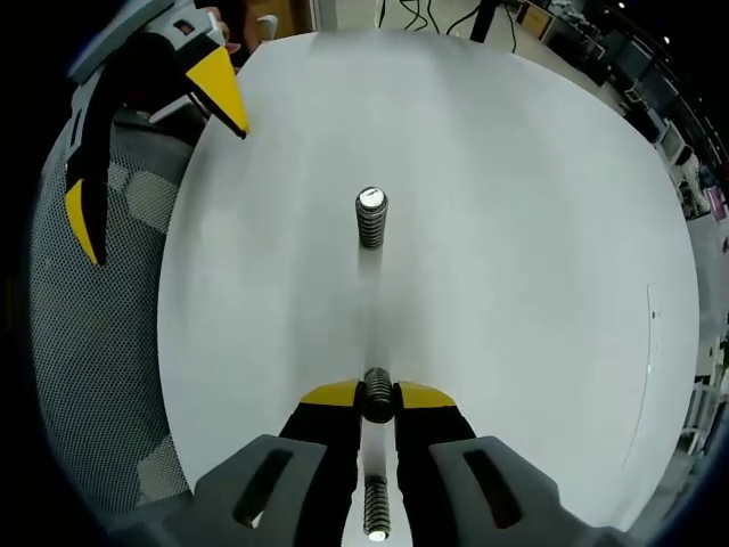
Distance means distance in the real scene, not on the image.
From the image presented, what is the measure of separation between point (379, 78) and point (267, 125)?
5.27 inches

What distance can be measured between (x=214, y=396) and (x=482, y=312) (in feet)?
0.676

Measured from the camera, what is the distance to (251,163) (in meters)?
0.175

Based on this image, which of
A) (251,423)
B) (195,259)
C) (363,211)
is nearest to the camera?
(363,211)

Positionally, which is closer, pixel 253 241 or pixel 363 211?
pixel 363 211

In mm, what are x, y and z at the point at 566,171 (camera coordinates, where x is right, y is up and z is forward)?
(214, 117, 183)

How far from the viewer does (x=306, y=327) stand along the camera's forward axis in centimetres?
15.0

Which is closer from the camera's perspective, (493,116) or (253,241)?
(253,241)

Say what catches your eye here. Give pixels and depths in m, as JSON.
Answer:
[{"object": "grey coiled metal spring", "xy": [378, 393], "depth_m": 0.104}]

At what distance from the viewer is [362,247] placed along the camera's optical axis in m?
0.161

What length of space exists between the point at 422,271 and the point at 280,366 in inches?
4.47

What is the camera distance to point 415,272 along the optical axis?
6.21 inches

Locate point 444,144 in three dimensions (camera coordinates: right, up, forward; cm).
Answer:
(6.2, 11.6, 18.0)

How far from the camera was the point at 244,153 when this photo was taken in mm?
177

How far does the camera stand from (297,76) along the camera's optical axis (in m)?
0.202

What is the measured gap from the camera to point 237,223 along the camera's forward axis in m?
0.163

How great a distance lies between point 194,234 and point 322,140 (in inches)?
5.37

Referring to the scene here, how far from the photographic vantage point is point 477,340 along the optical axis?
15.0cm
